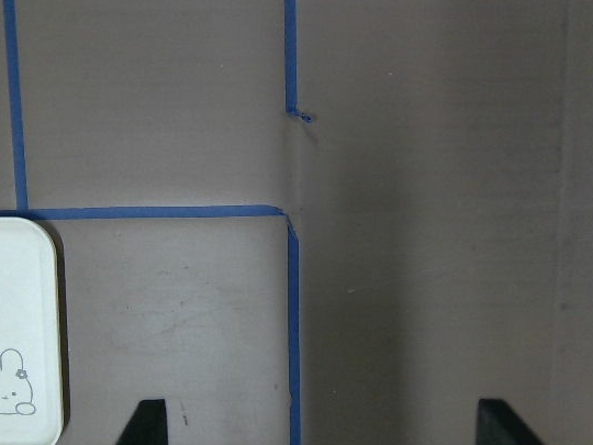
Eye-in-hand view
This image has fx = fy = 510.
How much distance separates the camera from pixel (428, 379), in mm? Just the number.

474

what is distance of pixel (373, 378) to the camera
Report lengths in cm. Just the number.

47.3

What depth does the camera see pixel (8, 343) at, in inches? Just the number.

18.2

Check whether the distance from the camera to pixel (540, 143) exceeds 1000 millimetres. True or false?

false

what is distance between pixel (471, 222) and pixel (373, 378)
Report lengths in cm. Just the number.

16.9

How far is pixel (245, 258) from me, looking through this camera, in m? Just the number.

0.459

